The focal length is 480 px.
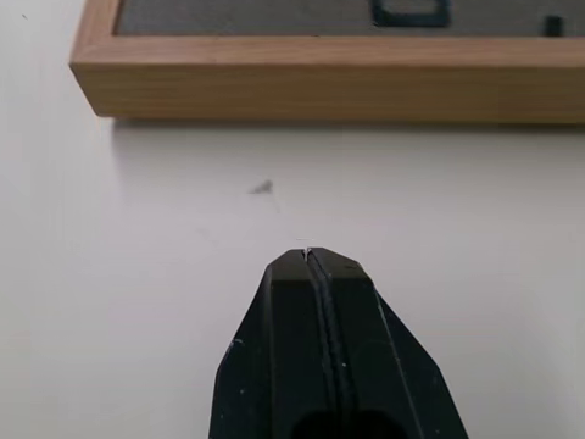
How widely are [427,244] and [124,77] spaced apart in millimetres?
84

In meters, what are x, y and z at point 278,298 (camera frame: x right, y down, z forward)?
(-0.002, 0.012, 0.072)

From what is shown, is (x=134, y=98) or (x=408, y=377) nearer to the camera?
(x=408, y=377)

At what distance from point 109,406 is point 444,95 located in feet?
0.35

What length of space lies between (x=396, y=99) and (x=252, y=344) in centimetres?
7.9

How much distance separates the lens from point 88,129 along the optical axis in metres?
0.13

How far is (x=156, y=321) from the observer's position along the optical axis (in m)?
0.11

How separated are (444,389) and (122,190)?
0.303 ft

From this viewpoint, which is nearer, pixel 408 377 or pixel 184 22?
pixel 408 377

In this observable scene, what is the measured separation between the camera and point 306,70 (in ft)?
0.38

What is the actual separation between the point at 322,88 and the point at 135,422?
8.8 cm

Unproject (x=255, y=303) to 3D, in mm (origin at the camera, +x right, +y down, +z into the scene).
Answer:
(-6, 13, 76)

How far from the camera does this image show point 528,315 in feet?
0.36

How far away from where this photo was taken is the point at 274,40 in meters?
0.12

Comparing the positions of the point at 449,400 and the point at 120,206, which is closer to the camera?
the point at 449,400

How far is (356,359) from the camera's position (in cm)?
6.4

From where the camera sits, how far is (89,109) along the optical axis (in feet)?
0.44

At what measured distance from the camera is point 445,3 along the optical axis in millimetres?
126

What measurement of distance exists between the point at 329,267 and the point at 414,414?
0.03 m

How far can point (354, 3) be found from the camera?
0.411 feet

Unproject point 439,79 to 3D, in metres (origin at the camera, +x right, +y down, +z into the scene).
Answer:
(0.035, -0.034, 0.118)
